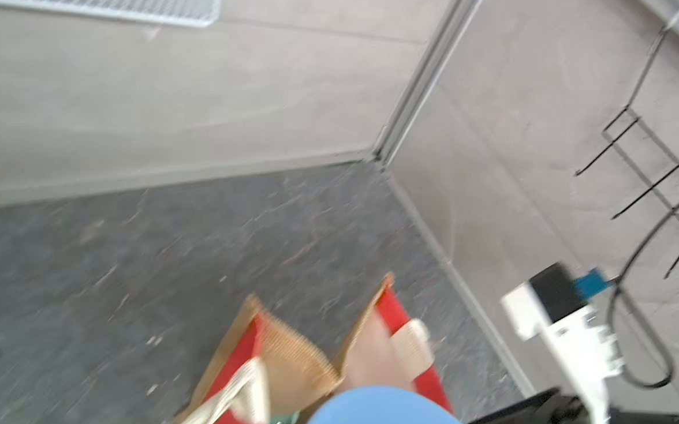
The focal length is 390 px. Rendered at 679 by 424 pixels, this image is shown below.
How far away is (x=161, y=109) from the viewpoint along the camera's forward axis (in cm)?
56.0

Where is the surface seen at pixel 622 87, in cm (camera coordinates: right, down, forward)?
(37.8, -15.5, 48.5)

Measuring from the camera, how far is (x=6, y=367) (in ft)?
1.37

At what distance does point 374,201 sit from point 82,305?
463 millimetres

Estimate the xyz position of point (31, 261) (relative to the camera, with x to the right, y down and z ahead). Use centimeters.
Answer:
(-34.3, 5.7, 48.9)

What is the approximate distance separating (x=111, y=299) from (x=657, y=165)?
2.288ft

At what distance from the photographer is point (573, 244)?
0.57 metres

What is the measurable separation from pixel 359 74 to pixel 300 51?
0.12 meters

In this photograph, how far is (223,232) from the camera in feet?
1.96

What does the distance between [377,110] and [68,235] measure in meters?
0.51

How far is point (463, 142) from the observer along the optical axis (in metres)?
0.71

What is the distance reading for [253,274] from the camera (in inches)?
22.37

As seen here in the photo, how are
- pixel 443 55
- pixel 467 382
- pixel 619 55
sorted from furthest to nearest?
pixel 443 55 → pixel 467 382 → pixel 619 55

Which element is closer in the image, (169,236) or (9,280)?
(9,280)

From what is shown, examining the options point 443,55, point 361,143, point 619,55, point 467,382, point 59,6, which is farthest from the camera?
point 361,143

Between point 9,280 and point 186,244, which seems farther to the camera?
point 186,244

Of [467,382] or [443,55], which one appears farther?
[443,55]

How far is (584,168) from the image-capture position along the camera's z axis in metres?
0.54

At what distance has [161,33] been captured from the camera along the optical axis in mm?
496

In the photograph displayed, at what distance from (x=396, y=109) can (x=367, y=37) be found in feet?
0.61

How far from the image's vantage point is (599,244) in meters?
0.53

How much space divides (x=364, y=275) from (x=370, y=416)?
55.4 cm

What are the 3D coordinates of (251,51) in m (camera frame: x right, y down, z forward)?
(-0.111, -0.197, 0.561)
